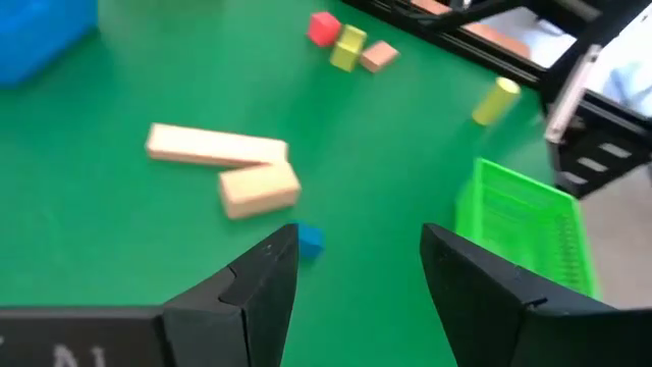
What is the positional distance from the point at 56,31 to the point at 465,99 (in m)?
0.492

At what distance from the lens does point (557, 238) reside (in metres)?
0.324

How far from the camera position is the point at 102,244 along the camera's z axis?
0.784 feet

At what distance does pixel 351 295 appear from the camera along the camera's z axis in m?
0.272

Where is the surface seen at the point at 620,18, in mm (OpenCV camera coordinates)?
(410, -235, 459)

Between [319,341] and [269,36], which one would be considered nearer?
[319,341]

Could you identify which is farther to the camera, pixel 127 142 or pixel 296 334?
pixel 127 142

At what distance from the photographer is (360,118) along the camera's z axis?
0.397 m

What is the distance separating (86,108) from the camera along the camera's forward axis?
0.298 metres

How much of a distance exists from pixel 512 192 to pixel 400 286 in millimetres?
161

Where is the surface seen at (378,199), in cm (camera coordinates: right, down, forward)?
(5.1, 1.3, 33.6)

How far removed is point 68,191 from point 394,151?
0.309 m

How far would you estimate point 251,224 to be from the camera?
282mm

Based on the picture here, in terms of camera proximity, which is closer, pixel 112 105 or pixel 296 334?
pixel 296 334

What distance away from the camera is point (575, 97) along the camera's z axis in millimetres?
498

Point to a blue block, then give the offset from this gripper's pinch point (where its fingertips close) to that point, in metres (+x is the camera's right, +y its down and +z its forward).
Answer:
(309, 242), offset (-0.025, 0.024, 0.151)

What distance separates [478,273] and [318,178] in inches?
10.30

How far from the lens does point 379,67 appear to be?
464mm
